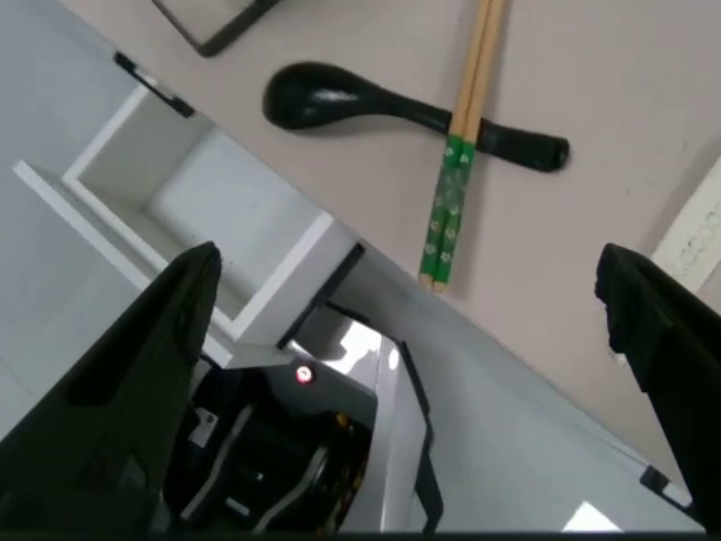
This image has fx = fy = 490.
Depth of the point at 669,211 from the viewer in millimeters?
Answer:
232 mm.
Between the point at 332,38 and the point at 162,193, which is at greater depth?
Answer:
The point at 162,193.
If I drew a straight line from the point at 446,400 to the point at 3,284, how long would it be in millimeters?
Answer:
1140 mm.
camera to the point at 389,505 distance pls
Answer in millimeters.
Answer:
720 mm.
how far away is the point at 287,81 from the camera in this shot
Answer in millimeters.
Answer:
255 mm.
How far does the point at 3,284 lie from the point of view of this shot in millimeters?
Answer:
1257 mm.
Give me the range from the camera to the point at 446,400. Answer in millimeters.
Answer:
948 mm.
